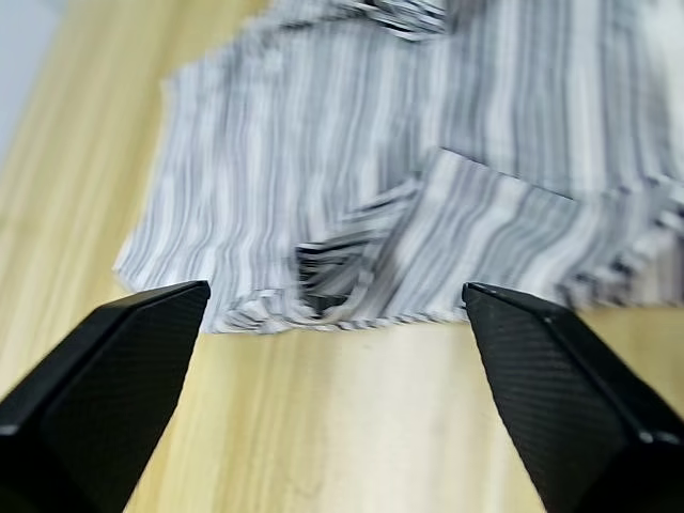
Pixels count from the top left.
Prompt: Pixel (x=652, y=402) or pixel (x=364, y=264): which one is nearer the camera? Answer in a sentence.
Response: Weighing pixel (x=652, y=402) against pixel (x=364, y=264) for camera distance, the nearer is pixel (x=652, y=402).

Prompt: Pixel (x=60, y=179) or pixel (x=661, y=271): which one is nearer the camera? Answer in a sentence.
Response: Weighing pixel (x=60, y=179) against pixel (x=661, y=271) for camera distance, the nearer is pixel (x=661, y=271).

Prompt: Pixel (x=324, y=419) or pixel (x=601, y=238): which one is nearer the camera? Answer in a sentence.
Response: Weighing pixel (x=324, y=419) against pixel (x=601, y=238) for camera distance, the nearer is pixel (x=601, y=238).

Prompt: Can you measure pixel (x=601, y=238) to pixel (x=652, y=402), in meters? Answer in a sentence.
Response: Measured point to point, pixel (x=601, y=238) and pixel (x=652, y=402) are 0.117 m apart.

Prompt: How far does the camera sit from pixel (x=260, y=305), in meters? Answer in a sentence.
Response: In camera coordinates, pixel (x=260, y=305) has a depth of 0.214 m.

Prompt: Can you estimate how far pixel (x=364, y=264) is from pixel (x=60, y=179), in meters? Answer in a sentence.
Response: Pixel (x=60, y=179) and pixel (x=364, y=264) sit about 0.524 m from each other.

